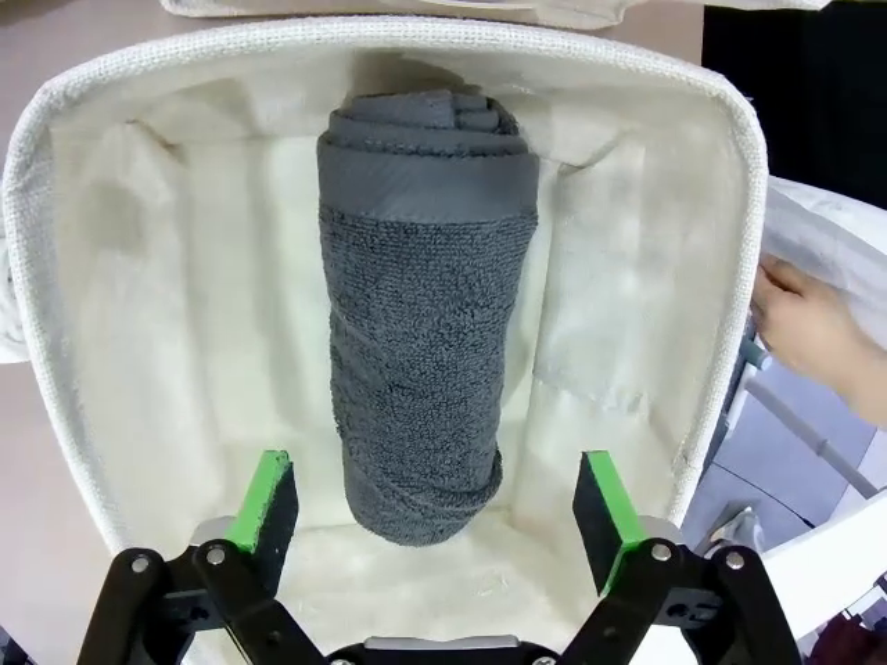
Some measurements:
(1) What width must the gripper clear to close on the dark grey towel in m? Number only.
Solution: 0.067
